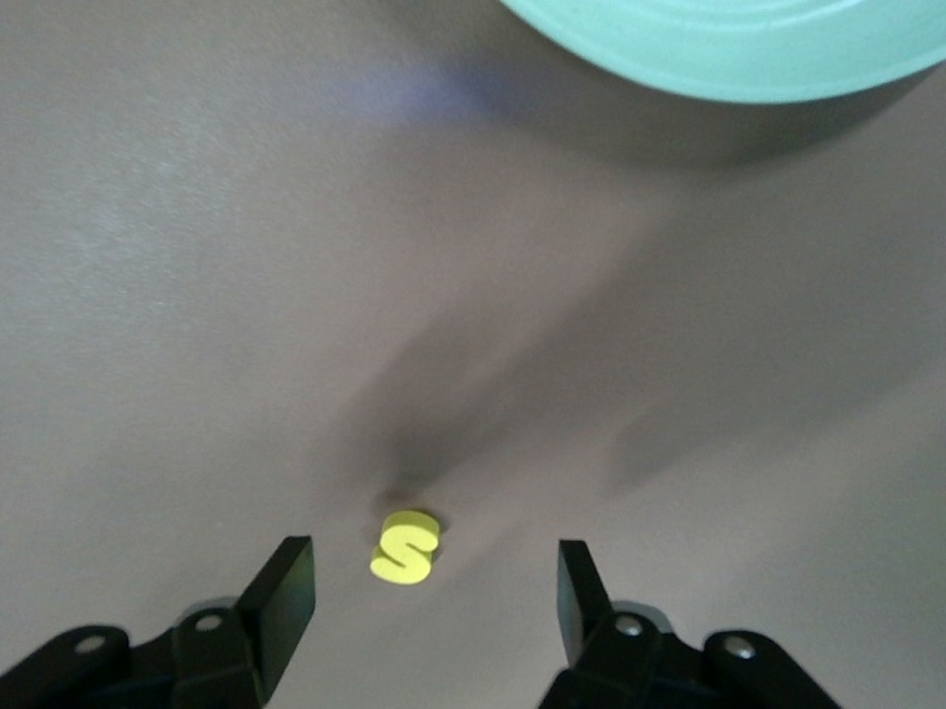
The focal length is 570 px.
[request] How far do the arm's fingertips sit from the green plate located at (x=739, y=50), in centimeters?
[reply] 15.6 cm
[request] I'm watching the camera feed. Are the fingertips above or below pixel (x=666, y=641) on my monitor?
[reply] above
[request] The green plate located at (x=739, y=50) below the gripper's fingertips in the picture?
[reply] no
